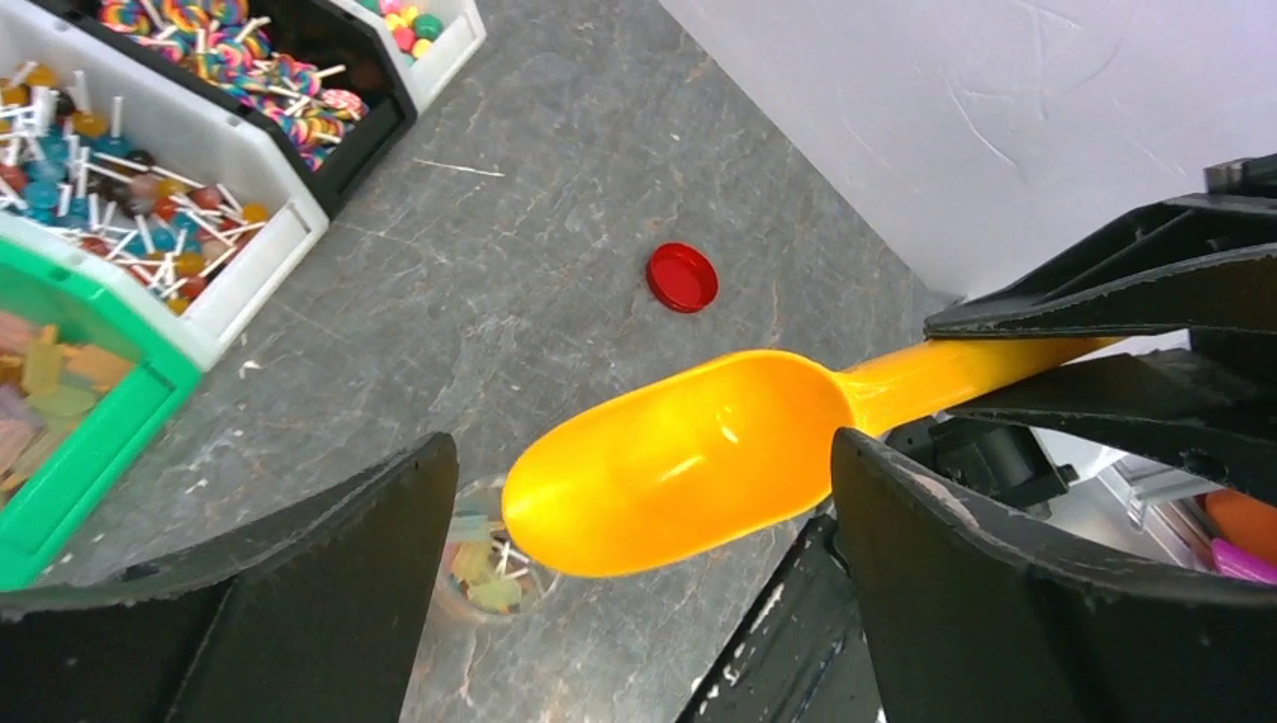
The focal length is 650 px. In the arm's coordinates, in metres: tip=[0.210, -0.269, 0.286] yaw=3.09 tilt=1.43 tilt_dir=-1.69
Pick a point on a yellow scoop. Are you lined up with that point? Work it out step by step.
Yellow scoop: at (688, 463)
Going straight down, the gripper lands at: (534, 539)
Offset right in the image: about 0.047 m
Offset up in the image: about 0.025 m
Image right, in the arm's axes = (cos(yaw), sin(yaw)) = (cos(3.09), sin(3.09)) = (-0.999, 0.052)
Image up, in the arm's axes = (-sin(yaw), cos(yaw)) = (-0.052, -0.999)
Move = offset right * image right + offset up * image up = 0.047 * (-0.999, 0.052) + 0.025 * (-0.052, -0.999) = (-0.048, -0.023) m
New position = tip + move = (0.210, -0.269) + (-0.048, -0.023) = (0.162, -0.292) m
Distance to move = sqrt((-0.048)^2 + (-0.023)^2) = 0.053 m
Lined up (within 0.02 m)? 0.053 >= 0.02, so no
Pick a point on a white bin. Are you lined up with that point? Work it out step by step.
White bin: at (201, 142)
Going straight down, the gripper lands at: (534, 539)
Offset right in the image: about -0.179 m
Offset up in the image: about 0.236 m
Image right, in the arm's axes = (cos(yaw), sin(yaw)) = (cos(3.09), sin(3.09)) = (-0.999, 0.052)
Image up, in the arm's axes = (-sin(yaw), cos(yaw)) = (-0.052, -0.999)
Move = offset right * image right + offset up * image up = -0.179 * (-0.999, 0.052) + 0.236 * (-0.052, -0.999) = (0.167, -0.245) m
New position = tip + move = (0.210, -0.269) + (0.167, -0.245) = (0.377, -0.514) m
Distance to move = sqrt(0.167^2 + (-0.245)^2) = 0.297 m
Lined up (within 0.02 m)? 0.297 >= 0.02, so no
